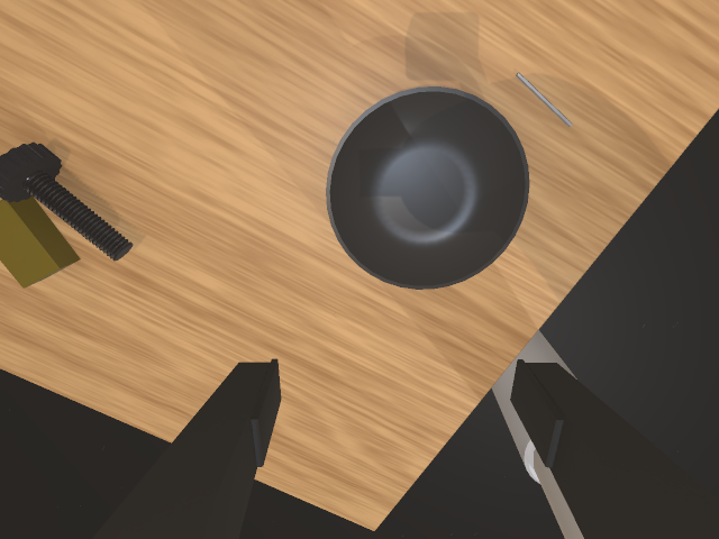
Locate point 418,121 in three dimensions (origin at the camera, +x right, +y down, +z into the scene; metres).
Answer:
(0.042, -0.106, 0.283)

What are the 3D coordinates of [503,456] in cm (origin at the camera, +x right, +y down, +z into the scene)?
(52.4, 67.9, 143.2)

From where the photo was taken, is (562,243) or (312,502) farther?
(312,502)

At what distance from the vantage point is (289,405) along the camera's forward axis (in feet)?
1.268

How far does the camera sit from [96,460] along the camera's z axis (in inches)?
60.37

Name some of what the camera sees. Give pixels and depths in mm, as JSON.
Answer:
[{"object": "bolt", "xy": [36, 180], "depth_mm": 289}, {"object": "bowl", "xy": [427, 188], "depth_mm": 304}, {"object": "block", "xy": [32, 243], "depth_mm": 312}]

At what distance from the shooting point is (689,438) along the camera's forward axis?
136.7 cm

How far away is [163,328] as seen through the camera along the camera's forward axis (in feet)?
1.191

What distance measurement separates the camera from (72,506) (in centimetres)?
162.8

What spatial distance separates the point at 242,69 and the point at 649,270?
130.0 cm

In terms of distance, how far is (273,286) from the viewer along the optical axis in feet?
1.127

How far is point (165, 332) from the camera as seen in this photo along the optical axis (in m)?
0.365

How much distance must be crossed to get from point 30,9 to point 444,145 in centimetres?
30.9

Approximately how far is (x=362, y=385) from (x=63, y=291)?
284 millimetres

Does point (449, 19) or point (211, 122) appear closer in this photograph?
point (449, 19)

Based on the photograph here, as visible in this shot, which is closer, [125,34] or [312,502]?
[125,34]

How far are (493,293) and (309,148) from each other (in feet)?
0.633

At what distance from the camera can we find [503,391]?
43.9 centimetres
